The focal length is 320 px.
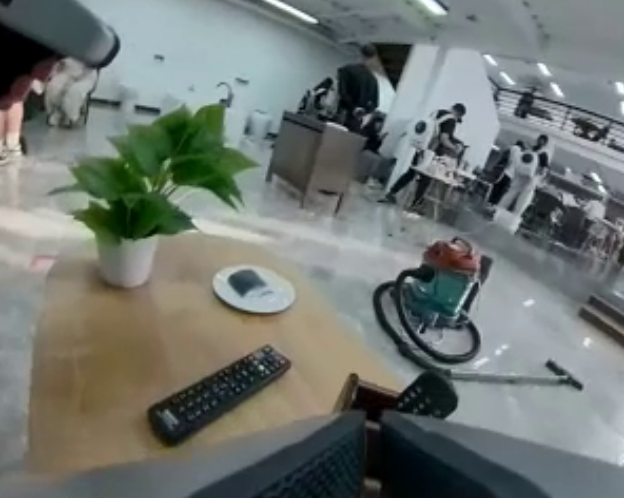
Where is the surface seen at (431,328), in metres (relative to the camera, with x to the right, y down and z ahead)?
(0.600, 0.407, 1.513)

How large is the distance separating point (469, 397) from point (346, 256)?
4.001 feet

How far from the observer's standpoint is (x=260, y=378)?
0.398 metres

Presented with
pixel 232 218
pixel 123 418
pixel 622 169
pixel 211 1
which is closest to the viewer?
pixel 123 418

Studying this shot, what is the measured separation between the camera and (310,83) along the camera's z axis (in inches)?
241.66

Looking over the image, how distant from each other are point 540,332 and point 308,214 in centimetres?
207.1

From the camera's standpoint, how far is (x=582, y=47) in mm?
2556

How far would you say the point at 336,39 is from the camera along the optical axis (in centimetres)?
572.8

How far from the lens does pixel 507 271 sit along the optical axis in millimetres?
3047

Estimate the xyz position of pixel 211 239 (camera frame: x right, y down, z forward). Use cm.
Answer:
(-23.6, -2.2, 74.8)

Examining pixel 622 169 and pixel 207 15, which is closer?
pixel 622 169

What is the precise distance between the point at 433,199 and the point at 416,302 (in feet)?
9.771

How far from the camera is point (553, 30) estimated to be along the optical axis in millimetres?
2666

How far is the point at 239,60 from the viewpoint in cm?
552.3

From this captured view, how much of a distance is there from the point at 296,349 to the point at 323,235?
1.893 meters

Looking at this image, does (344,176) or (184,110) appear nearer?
(184,110)

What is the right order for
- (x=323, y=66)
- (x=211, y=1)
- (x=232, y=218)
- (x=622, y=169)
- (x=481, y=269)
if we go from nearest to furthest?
(x=481, y=269), (x=232, y=218), (x=622, y=169), (x=211, y=1), (x=323, y=66)

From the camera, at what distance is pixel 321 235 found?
7.753ft

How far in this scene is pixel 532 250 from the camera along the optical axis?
3.335m

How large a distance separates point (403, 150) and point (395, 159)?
1.231 feet

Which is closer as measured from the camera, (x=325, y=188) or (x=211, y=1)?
(x=325, y=188)

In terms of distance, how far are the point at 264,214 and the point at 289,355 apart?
2004 mm

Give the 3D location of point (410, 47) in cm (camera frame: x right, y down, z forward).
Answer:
(174.6, -385.4, 525.5)
